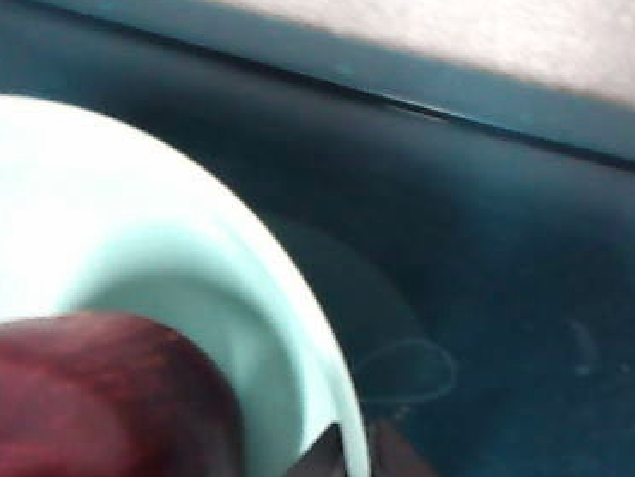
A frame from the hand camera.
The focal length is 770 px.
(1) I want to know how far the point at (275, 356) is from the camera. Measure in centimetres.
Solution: 15.3 cm or so.
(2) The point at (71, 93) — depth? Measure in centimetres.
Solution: 18.3 cm or so.
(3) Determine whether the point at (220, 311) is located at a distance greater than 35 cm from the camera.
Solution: No.
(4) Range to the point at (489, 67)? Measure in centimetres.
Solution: The depth is 16.5 cm.
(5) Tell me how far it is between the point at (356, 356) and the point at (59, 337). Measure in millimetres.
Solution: That's roughly 61 mm.
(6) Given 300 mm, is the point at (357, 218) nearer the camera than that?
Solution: Yes.
